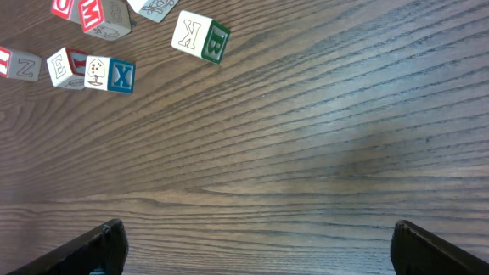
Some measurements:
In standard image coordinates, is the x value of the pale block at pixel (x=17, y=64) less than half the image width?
yes

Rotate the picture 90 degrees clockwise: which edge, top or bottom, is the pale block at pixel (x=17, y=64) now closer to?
top

